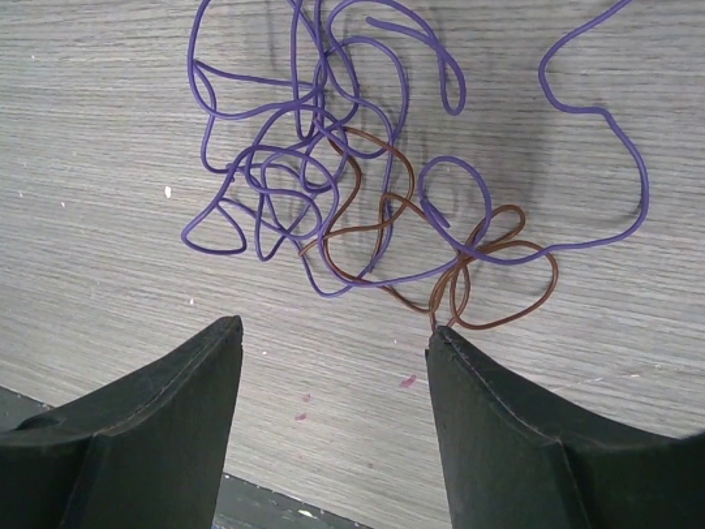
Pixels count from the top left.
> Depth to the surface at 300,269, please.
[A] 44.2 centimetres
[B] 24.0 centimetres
B
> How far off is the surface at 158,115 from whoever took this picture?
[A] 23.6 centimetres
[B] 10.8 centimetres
A
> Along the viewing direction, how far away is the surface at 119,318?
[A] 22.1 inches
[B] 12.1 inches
B
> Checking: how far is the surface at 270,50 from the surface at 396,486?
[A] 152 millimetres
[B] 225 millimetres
B
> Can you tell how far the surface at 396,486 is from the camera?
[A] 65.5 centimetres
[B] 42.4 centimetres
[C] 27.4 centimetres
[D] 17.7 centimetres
C
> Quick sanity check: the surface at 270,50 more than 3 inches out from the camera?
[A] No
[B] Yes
B
